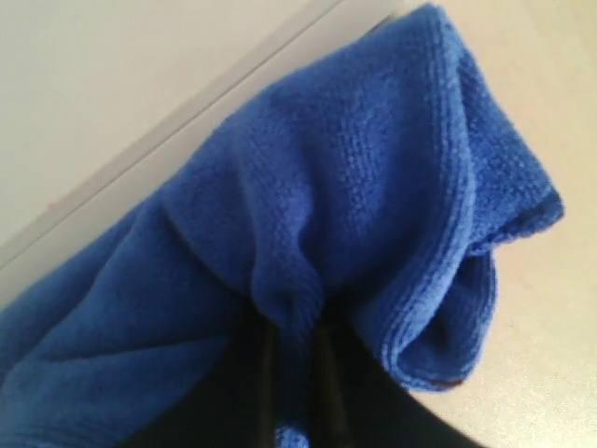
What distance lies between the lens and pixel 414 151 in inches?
3.72

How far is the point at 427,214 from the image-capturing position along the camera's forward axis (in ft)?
0.312

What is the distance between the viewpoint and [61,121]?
0.381 ft

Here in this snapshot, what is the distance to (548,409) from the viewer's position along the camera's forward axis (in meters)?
0.154

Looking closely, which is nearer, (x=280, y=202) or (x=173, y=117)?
(x=280, y=202)

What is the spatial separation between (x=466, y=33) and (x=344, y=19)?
0.032 metres

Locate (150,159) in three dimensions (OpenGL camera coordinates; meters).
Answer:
(-0.037, 0.012, -0.117)

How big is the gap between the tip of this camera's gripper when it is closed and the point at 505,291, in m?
0.067

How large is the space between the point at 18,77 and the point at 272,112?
0.066 metres

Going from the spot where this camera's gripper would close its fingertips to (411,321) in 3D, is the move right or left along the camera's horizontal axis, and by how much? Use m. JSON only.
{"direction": "right", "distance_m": 0.025}

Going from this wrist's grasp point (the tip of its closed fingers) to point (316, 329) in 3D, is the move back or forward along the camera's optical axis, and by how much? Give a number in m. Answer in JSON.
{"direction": "back", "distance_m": 0.024}

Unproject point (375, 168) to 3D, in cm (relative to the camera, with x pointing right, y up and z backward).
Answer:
(1.6, 0.8, -9.5)

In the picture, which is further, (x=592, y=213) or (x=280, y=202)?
(x=592, y=213)

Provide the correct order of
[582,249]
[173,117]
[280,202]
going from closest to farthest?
[280,202] → [173,117] → [582,249]

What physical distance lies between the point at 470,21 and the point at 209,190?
0.254ft

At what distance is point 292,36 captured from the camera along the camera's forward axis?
0.112m

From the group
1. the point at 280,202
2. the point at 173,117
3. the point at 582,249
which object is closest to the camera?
the point at 280,202

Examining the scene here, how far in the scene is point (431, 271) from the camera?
0.314 ft

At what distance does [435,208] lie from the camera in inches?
3.71

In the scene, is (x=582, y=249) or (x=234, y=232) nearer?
(x=234, y=232)

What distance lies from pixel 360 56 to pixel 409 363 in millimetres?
72

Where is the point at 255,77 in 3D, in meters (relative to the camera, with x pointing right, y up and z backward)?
(-0.010, 0.032, -0.114)

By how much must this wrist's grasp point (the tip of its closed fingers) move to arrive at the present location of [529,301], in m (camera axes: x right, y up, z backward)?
(0.071, 0.003, -0.021)

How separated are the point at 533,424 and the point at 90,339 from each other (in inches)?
5.59

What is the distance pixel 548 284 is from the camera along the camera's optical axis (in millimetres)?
140

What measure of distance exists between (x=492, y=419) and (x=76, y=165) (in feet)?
0.491

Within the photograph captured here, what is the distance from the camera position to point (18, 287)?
0.407 ft
